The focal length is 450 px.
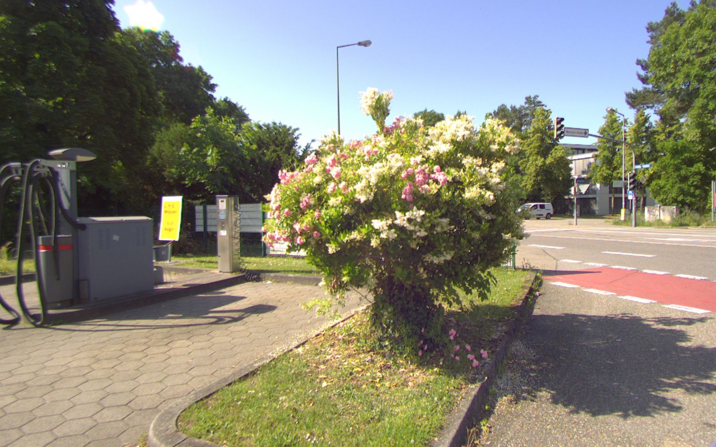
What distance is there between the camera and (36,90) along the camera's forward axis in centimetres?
1279

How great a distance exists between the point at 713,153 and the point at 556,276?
106ft

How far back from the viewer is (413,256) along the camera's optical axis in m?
3.70

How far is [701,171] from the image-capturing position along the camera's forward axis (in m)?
30.0

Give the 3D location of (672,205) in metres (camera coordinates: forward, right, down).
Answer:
(30.10, 21.77, -1.20)

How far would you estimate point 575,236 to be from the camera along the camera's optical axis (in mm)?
16688

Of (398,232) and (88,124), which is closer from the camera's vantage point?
(398,232)

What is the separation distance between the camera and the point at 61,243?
230 inches

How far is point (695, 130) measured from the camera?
28.8 m

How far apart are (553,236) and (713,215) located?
18317mm

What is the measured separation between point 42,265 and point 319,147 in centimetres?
350

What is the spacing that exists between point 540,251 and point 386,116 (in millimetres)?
10045

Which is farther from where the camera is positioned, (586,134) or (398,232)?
(586,134)

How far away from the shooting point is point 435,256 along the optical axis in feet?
11.5

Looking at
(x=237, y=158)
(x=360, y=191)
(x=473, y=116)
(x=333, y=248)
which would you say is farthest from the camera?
(x=237, y=158)

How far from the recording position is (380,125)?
165 inches

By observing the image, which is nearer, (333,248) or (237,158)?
(333,248)

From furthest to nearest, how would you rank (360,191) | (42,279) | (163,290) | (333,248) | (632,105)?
(632,105) → (163,290) → (42,279) → (333,248) → (360,191)

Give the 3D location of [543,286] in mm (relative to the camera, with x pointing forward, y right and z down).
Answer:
(7687, 3235, 1059)

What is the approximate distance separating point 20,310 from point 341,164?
5.57m

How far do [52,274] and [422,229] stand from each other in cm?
501

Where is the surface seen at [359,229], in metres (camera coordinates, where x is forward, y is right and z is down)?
(3.35, 0.01, 0.04)

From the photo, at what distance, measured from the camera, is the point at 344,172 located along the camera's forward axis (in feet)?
11.4
